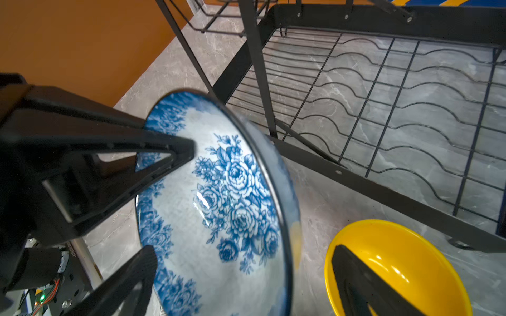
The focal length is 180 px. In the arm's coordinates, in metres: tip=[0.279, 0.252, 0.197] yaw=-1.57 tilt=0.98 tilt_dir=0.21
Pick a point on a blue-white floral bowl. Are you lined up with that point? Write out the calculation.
Blue-white floral bowl: at (218, 216)
Going straight down, the gripper lands at: (253, 253)
Error right in the picture ≈ -0.029 m
Error up in the picture ≈ 0.023 m
Picture right, in the arm's axes = (cos(yaw), sin(yaw)) = (cos(-1.57), sin(-1.57)) = (0.001, -1.000)
Picture up, in the arm's axes = (-sin(yaw), cos(yaw)) = (1.000, 0.001)
Move = error right × picture right + error up × picture up = -0.029 × (0.001, -1.000) + 0.023 × (1.000, 0.001) = (0.023, 0.029) m
Target = tip + move = (0.279, 0.252) + (0.023, 0.029) = (0.302, 0.281) m
Length of the move = √(0.023² + 0.029²) = 0.037 m
Lined up (within 0.02 m)? 0.037 ≥ 0.02, so no
